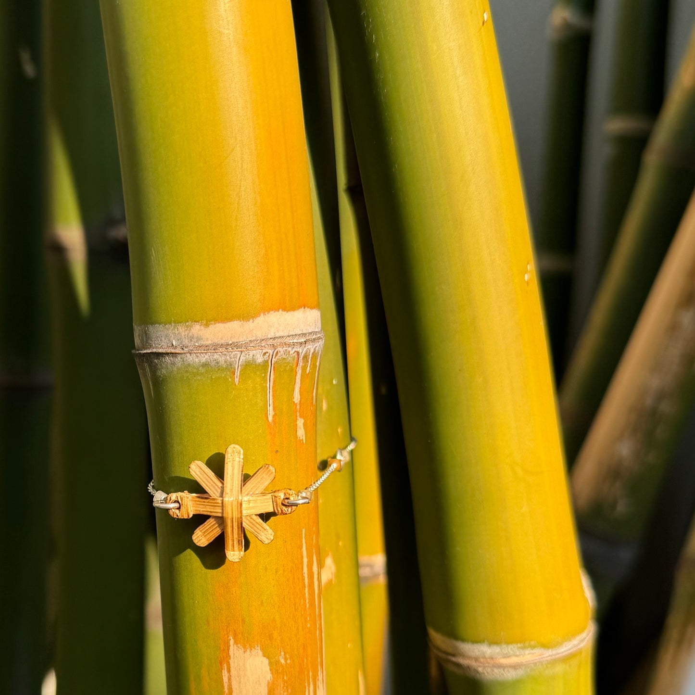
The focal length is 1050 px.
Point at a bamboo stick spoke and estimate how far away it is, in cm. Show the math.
Location: (233, 502)
Edges: (233, 444), (233, 561)
Size in the image = 561 − 444 = 117 px
Physical size ≈ 4.5 cm
Depth = focal length × physical size ÷ size in the image = 1050 × 4.5 ÷ 117 = 40.4 cm
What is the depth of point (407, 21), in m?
0.420
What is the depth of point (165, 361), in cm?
41.0
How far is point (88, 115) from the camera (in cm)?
51.6
